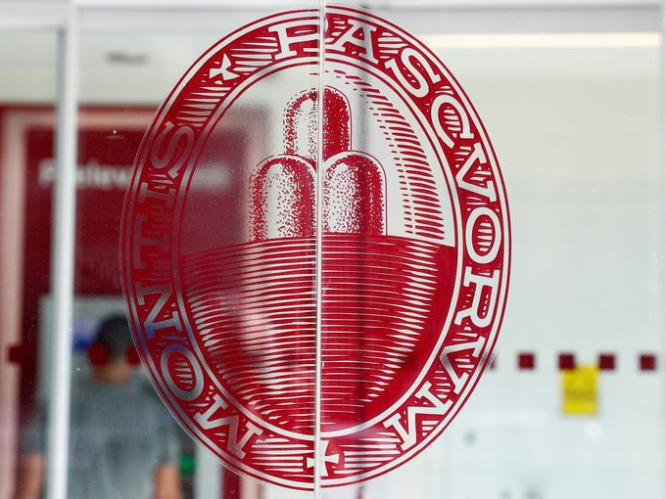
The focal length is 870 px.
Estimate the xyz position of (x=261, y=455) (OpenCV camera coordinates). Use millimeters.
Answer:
(-226, 657, 2784)

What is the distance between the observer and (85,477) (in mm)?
2865

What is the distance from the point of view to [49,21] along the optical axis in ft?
9.72

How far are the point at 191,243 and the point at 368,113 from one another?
0.71 metres

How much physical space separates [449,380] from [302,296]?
541 mm

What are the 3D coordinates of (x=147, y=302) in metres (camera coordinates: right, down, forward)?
(-0.60, 0.17, 2.82)

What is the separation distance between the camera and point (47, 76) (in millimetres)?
2959

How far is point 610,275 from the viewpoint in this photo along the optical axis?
284 cm

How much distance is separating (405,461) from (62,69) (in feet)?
5.68

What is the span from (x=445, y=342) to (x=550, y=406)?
1.38 ft

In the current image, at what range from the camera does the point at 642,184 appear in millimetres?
2857

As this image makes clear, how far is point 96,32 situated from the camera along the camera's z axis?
2943 millimetres

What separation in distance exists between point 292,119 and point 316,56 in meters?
0.22

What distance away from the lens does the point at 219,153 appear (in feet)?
9.31

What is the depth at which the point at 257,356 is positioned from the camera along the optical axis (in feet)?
9.20

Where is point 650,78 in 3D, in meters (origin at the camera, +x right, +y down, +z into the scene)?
(1.05, -0.56, 2.87)

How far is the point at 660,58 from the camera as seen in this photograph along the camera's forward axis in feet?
9.44

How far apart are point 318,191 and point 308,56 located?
0.44 metres
